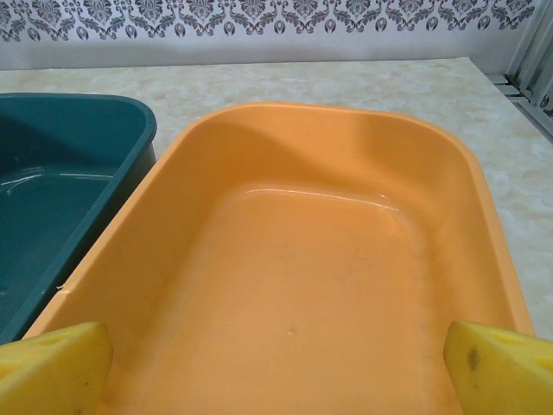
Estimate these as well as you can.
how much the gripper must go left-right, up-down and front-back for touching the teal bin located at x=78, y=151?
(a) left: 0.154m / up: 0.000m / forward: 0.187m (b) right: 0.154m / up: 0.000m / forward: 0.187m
(a) left: 0.154m / up: 0.000m / forward: 0.187m
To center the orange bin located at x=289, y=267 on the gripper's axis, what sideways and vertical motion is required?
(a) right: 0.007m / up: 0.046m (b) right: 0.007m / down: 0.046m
(b) right: 0.007m / down: 0.046m
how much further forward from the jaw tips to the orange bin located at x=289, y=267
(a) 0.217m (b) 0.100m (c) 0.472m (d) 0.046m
(b) 0.100m
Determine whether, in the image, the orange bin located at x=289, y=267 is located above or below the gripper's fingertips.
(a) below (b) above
(b) above
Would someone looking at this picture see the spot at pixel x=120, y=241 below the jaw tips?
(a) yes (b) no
(b) no
